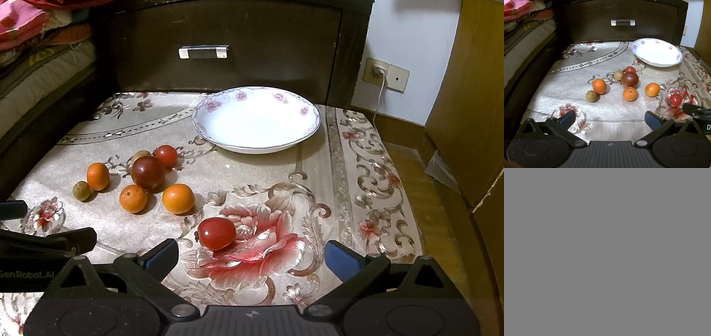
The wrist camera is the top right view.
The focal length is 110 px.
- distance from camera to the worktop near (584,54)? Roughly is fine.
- 15 inches
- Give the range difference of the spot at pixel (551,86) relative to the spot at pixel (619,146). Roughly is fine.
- 9 inches
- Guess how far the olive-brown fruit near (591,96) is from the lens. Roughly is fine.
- 9 inches
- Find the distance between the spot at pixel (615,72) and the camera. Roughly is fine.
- 10 inches
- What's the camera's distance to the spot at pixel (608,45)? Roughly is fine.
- 16 inches
